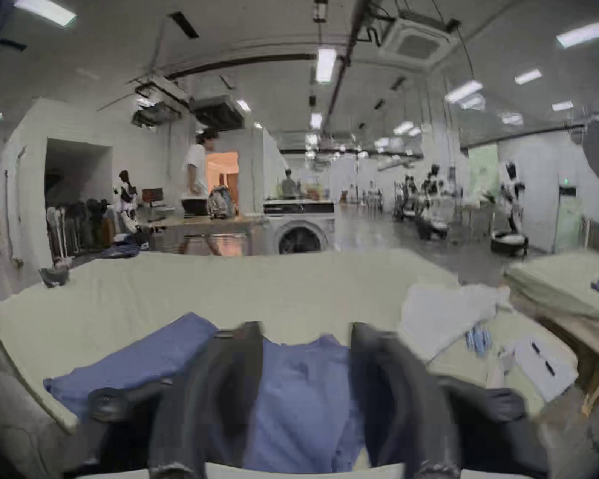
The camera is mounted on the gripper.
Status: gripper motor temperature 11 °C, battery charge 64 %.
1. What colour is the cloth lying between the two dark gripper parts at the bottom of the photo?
The cloth between the gripper parts is blue.
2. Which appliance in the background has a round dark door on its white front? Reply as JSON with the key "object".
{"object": "washing machine"}
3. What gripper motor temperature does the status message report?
The status message reports a gripper motor temperature of 11 °C.
4. Determine whether the surface at (225, 100) is positioned at a distance of less than 6.1 ft from the camera. Format: JSON
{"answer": false}
5. the depth at the white garment at (448, 309), in feet? Format: JSON
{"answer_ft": 1.6}
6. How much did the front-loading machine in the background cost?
The photo doesn't show what the machine cost, so I can't tell.
